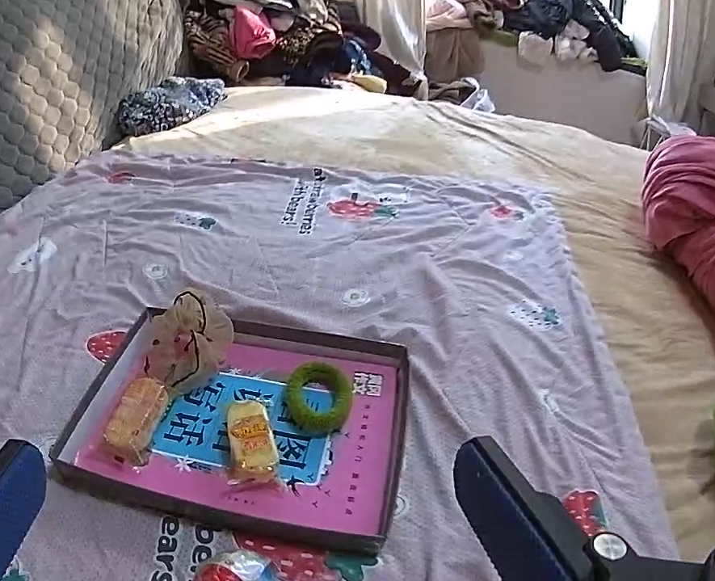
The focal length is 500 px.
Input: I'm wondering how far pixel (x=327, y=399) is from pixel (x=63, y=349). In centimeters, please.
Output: 31
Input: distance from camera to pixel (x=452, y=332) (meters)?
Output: 0.58
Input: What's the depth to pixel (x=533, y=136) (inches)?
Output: 54
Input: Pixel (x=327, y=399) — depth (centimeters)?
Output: 49
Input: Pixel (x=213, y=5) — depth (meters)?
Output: 1.65
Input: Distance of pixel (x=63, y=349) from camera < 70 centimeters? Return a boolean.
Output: True
